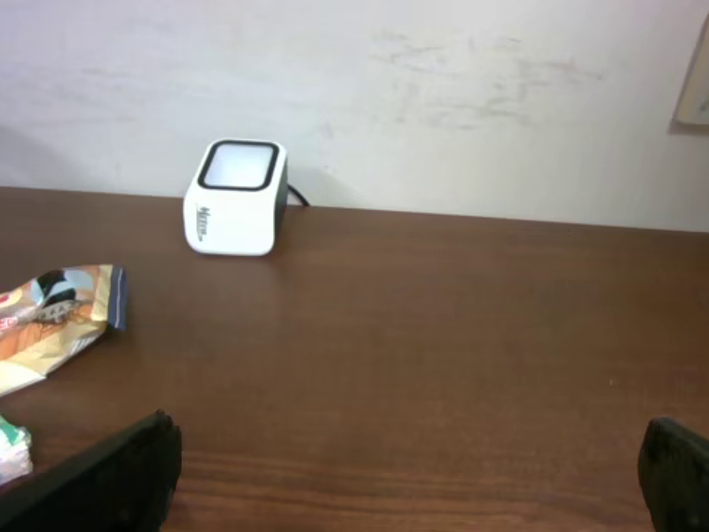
**Figure out whether the snack bag at x=9, y=337 lies left or right of the hand.**
Left

**Advance the TCP 9 centimetres along its approach direction: would it remain short of the snack bag at x=9, y=337? Reply YES or NO.**
YES

